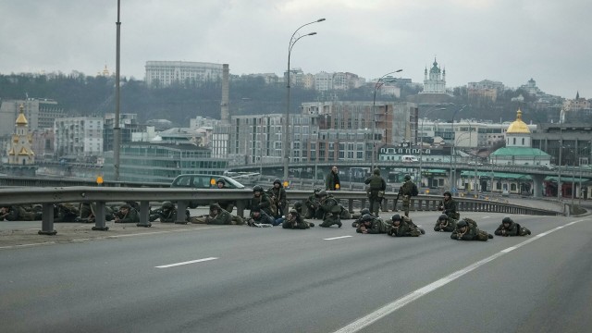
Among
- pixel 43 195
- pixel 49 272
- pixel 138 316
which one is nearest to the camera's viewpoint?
pixel 138 316

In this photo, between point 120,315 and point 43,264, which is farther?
point 43,264

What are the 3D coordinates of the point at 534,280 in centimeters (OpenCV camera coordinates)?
(342, 164, 1407)

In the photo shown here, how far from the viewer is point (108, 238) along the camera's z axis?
61.5 feet

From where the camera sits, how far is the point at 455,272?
1495 cm

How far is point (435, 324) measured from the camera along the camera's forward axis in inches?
391

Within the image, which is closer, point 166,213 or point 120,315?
point 120,315

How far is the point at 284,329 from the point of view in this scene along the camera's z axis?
9328 mm

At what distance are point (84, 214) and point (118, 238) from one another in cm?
504

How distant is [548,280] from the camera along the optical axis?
14188mm

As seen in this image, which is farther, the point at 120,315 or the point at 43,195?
the point at 43,195

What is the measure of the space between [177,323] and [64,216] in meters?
14.8

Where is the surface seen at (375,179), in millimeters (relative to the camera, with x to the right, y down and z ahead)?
(2506, 425, 31094)

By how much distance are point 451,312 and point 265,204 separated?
49.6ft

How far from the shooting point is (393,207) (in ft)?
142

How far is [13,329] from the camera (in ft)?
28.9

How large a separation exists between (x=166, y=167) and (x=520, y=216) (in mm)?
38853

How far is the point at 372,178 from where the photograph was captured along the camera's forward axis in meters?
31.3

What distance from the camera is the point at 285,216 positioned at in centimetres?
2686

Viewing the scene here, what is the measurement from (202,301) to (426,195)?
42.6m

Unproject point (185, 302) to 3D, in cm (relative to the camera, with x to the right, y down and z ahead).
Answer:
(-121, 149, 1076)

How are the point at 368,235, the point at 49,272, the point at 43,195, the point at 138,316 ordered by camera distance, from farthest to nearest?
the point at 368,235 → the point at 43,195 → the point at 49,272 → the point at 138,316

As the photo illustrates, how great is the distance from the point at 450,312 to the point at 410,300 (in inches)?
35.0
